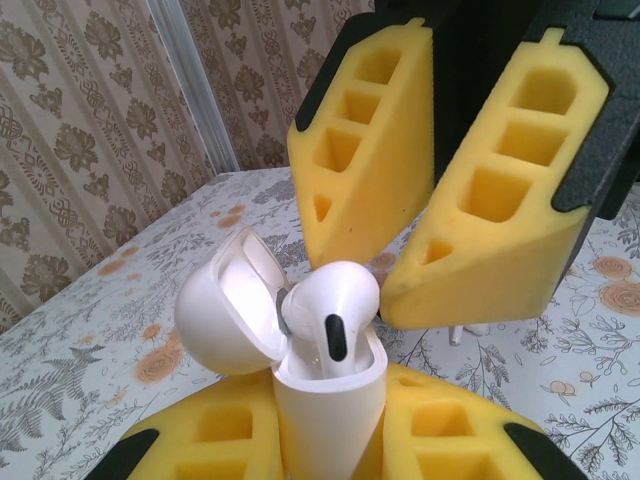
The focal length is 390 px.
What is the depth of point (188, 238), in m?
0.59
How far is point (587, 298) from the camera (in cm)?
30.5
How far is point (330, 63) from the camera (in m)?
0.10
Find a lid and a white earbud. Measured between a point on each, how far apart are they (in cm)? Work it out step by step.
Lid: at (227, 325), depth ≈ 6.1 cm
White earbud: at (330, 307), depth ≈ 7.0 cm
Difference across the image ≈ 1.6 cm
Depth difference = 7.0 - 6.1 = 0.9 cm
Total distance = √(difference across the image² + depth difference²) = √(1.6² + 0.9²) = 1.8 cm
